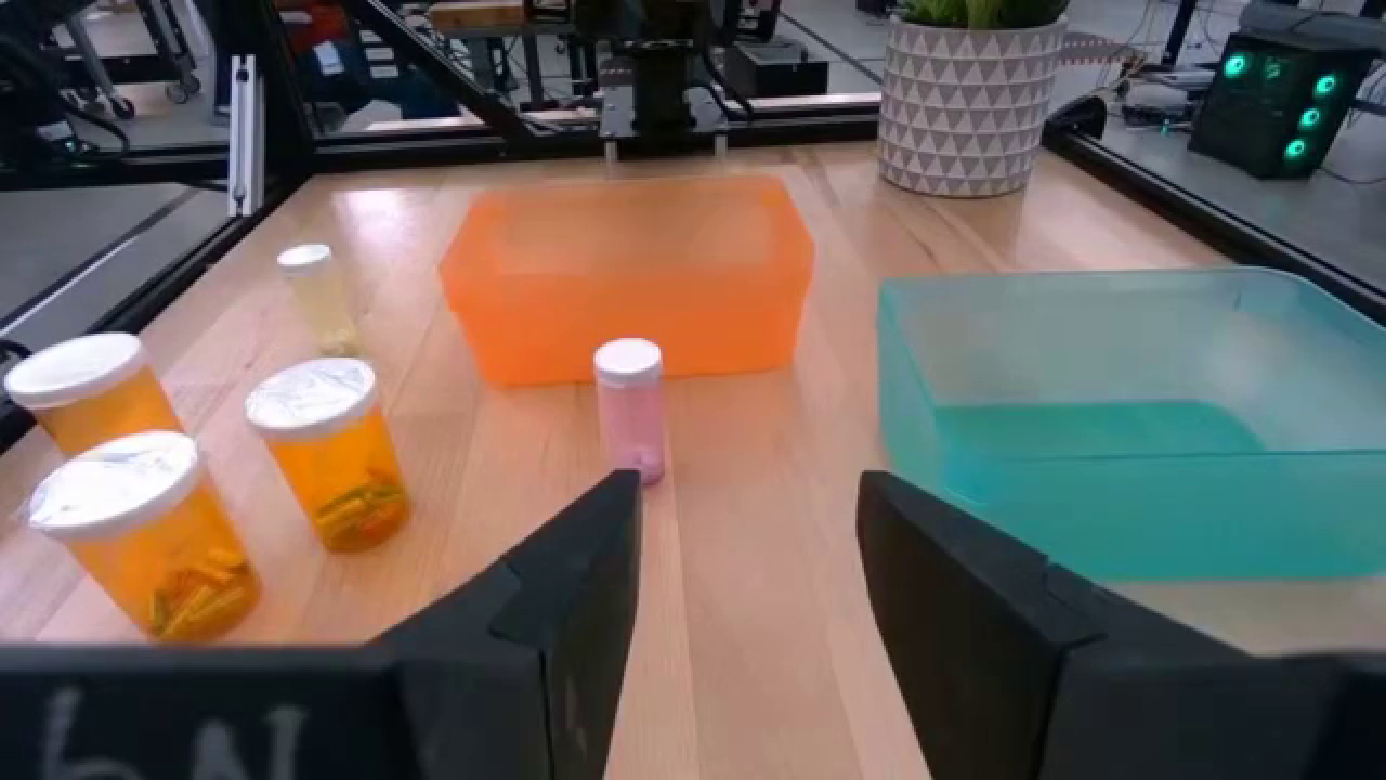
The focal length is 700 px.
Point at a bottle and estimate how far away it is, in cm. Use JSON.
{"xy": [629, 360], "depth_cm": 27.8}
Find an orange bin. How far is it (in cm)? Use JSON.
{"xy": [720, 278], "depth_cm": 33.5}
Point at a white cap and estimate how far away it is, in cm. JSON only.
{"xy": [133, 477], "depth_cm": 22.0}
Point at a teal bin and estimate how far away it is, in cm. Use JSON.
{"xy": [1138, 412], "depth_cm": 33.9}
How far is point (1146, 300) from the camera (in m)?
0.322
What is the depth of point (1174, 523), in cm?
24.1
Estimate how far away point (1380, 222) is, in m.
2.463
